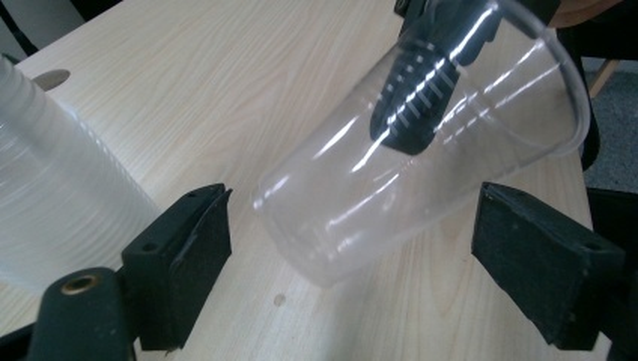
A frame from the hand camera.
**Question:** closer one? the spot at [366, 340] / the spot at [482, 251]
**Answer:** The spot at [482, 251].

**Question:** For the log: distance between the spot at [613, 109] and the spot at [9, 146]? A rough figure will do.
**Answer:** 1.49 meters.

**Question:** Give me the range from the camera to the spot at [613, 109]. A rough figure will do.
**Answer:** 1.09 meters.

**Question:** Is the spot at [429, 289] more in the foreground than the spot at [38, 134]? (yes/no)
**Answer:** No.

**Question:** So is the spot at [9, 146] further from the camera than 0.25 meters, would you say? (yes/no)
**Answer:** No.

